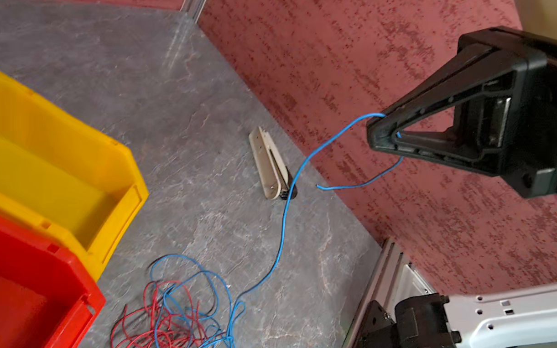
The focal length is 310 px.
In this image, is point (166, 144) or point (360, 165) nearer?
point (166, 144)

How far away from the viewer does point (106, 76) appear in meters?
0.50

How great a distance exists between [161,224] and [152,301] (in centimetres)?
9.9

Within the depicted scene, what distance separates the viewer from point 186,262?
391 millimetres

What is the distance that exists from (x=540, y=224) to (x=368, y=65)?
0.44m

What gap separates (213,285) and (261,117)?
40.6 cm

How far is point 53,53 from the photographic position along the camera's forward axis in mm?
458

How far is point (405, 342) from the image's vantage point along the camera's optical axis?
0.39 m

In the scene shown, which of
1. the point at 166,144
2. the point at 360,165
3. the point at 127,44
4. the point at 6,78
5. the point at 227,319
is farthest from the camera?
the point at 360,165

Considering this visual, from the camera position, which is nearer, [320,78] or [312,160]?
[320,78]

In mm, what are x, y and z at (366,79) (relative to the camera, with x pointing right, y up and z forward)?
(183, 185, 671)

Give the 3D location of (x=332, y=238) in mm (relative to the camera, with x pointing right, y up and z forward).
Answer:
(107, -122, 613)

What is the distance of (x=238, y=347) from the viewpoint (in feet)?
1.20

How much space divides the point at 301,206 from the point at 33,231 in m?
0.44

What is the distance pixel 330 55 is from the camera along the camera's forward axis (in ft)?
2.27

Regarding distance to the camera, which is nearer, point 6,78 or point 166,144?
point 6,78

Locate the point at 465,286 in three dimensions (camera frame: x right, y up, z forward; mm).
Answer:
(426, -242, 702)

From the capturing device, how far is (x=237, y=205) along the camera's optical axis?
19.91 inches

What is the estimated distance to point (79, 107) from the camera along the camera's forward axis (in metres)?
0.43

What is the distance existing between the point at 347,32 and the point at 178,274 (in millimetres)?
553

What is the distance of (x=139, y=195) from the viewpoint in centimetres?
36.3

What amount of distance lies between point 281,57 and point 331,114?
0.17 m

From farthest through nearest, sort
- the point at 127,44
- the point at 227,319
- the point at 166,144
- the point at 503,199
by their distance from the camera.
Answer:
1. the point at 503,199
2. the point at 127,44
3. the point at 166,144
4. the point at 227,319
